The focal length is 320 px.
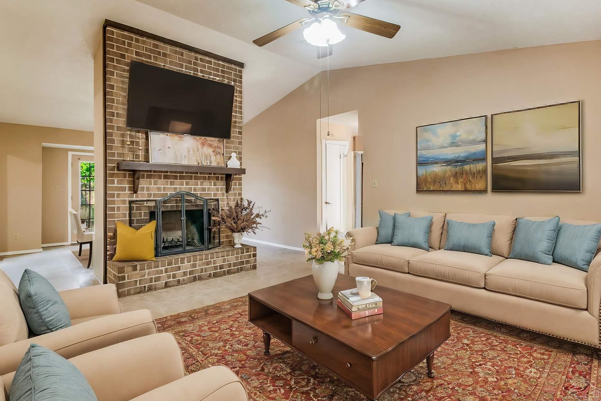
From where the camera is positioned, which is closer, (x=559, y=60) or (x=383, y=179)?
(x=559, y=60)

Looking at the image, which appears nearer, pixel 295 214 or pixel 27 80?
pixel 27 80

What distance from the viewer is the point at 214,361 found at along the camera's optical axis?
2.14 metres

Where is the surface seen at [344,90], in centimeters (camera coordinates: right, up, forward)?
(70, 176, 505)

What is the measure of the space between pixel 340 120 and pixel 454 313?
12.4 ft

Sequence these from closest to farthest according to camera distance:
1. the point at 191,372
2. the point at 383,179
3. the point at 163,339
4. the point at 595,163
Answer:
the point at 163,339 → the point at 191,372 → the point at 595,163 → the point at 383,179

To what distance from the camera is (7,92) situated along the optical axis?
4511 mm

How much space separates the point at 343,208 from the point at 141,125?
4043 millimetres

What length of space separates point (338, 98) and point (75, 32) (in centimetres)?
354

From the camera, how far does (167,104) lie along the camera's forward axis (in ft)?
12.7

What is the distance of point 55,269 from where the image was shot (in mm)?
4705

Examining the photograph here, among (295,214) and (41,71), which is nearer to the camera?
(41,71)

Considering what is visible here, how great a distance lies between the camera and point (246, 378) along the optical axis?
1.97 metres

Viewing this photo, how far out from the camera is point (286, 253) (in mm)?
5785

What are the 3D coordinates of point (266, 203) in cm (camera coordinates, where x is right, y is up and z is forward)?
(-71, -7, 666)

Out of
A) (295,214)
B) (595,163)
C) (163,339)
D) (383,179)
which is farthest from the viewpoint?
(295,214)

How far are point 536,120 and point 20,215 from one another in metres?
8.20

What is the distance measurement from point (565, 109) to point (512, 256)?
1.45 m

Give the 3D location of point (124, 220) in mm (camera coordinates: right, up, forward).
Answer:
(-2078, -235, 3728)

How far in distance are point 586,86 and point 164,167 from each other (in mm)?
4367

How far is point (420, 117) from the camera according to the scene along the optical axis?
4.08 meters

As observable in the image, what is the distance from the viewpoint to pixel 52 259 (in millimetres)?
5455

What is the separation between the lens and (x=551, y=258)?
2.70 meters
